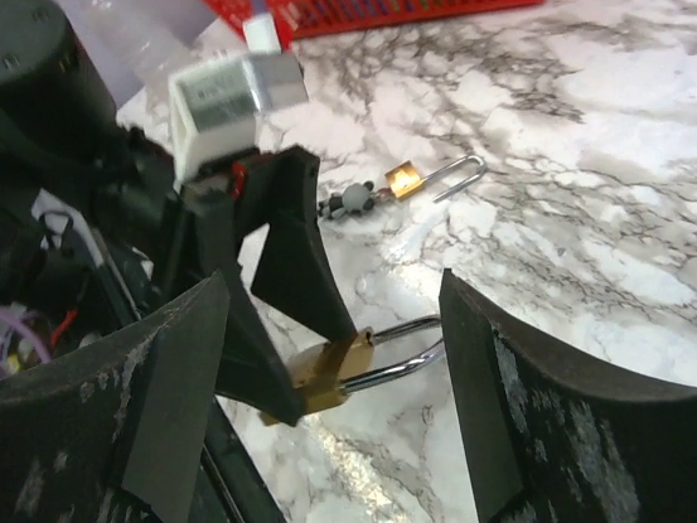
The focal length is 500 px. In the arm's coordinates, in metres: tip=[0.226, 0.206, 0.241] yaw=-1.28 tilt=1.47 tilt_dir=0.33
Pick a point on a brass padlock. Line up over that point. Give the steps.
Brass padlock: at (328, 372)
Spot straight below the gripper: (475, 429)
Offset right in the picture ≈ -0.052 m
Offset up in the picture ≈ 0.011 m
Picture right, in the arm's axes = (cos(yaw), sin(yaw)) = (cos(-1.28), sin(-1.28)) = (0.287, -0.958)
Picture up, in the arm's axes = (-sin(yaw), cos(yaw)) = (0.958, 0.287)
Move = offset right × picture right + offset up × picture up = -0.052 × (0.287, -0.958) + 0.011 × (0.958, 0.287) = (-0.004, 0.053) m
Target = tip + move = (0.226, 0.206) + (-0.004, 0.053) = (0.222, 0.259) m
Distance to move = √((-0.004)² + 0.053²) = 0.053 m
Already lined up (within 0.02 m)? 0.053 ≥ 0.02, so no
